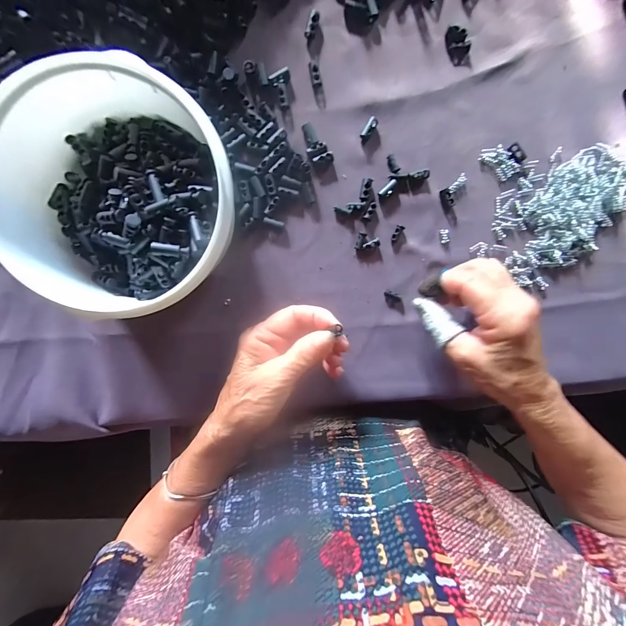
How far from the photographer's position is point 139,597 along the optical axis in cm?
21.0

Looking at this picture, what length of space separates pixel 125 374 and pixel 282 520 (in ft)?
0.632

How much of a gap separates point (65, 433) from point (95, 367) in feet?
0.254

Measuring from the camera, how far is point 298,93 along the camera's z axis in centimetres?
26.3

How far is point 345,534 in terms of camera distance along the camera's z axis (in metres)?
0.198

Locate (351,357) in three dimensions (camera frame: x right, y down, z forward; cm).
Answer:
(3.8, 4.4, 29.5)

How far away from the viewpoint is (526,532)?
22.9cm

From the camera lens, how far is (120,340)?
0.278 meters

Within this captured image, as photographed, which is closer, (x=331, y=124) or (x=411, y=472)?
(x=411, y=472)

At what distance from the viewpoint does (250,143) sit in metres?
0.260

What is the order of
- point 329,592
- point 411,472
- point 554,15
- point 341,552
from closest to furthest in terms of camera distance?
point 329,592 < point 341,552 < point 411,472 < point 554,15

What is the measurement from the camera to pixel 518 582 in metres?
0.184

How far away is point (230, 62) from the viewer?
25.2 cm

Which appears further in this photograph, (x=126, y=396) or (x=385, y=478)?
(x=126, y=396)

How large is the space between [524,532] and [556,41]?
409 mm

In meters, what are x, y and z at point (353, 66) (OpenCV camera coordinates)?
(0.036, -0.214, 0.262)

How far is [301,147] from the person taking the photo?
267 millimetres

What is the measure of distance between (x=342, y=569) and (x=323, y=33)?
397mm

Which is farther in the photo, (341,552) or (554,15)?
(554,15)

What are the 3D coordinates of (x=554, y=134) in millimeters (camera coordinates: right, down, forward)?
(220, -163, 275)

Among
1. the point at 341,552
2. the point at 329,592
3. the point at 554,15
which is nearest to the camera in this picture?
the point at 329,592

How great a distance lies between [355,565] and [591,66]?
444 mm

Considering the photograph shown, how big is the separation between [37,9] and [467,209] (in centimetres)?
36.2
